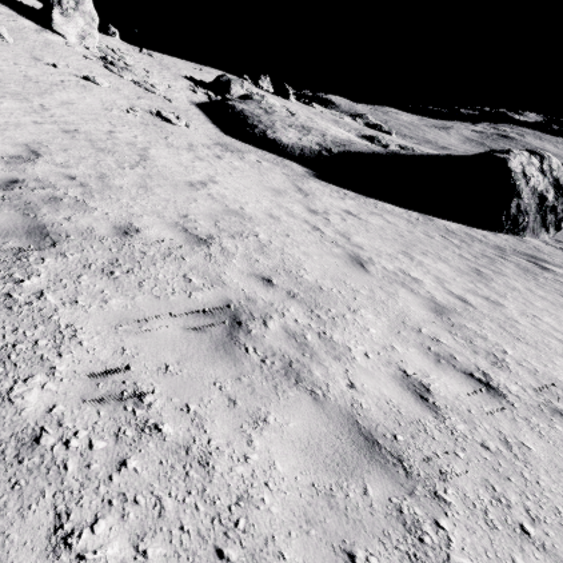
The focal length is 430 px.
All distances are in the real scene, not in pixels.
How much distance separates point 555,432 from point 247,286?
3549 mm

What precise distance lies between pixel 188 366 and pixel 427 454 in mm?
2003

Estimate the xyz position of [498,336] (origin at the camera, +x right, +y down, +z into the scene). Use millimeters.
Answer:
(3177, 773, 6461)

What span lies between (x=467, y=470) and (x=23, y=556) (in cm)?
286

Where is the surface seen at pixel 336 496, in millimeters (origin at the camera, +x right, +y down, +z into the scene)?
(344, 1331, 2870)

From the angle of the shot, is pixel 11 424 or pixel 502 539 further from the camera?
pixel 502 539

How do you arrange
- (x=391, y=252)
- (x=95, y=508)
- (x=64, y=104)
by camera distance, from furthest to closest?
(x=64, y=104)
(x=391, y=252)
(x=95, y=508)

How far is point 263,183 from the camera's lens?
44.0ft

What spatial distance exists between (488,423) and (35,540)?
3737mm

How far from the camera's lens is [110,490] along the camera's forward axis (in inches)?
95.0

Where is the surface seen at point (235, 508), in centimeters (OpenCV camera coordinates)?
(-26, 126, 256)

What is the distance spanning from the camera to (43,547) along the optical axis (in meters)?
2.07

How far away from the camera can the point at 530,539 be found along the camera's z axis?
3070 mm

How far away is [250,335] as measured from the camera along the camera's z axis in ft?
14.2

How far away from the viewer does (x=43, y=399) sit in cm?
280

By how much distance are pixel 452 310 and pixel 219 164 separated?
9.43 metres

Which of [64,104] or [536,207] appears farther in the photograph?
[536,207]

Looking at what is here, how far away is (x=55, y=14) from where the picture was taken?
24.2 metres

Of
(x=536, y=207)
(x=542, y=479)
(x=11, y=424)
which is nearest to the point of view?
(x=11, y=424)

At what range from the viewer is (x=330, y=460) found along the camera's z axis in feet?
10.3

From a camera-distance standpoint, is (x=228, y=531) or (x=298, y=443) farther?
(x=298, y=443)

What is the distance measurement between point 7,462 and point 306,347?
8.87 ft

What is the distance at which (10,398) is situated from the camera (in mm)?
2722
